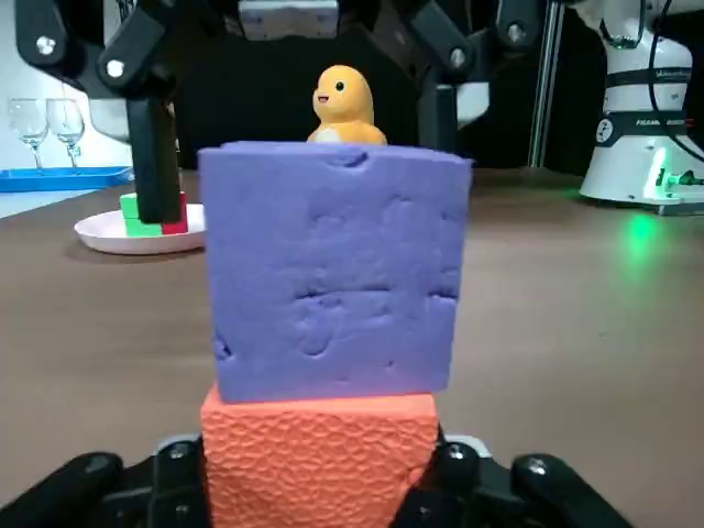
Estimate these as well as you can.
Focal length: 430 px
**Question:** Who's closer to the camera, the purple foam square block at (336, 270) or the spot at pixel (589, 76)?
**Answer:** purple foam square block at (336, 270)

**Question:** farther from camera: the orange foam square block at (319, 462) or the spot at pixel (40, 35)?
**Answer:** spot at pixel (40, 35)

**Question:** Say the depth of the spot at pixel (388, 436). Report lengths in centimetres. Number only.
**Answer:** 10.1

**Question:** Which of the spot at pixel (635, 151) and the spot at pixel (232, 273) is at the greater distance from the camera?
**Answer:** spot at pixel (635, 151)

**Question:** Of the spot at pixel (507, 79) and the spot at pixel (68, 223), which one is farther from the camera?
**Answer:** spot at pixel (507, 79)

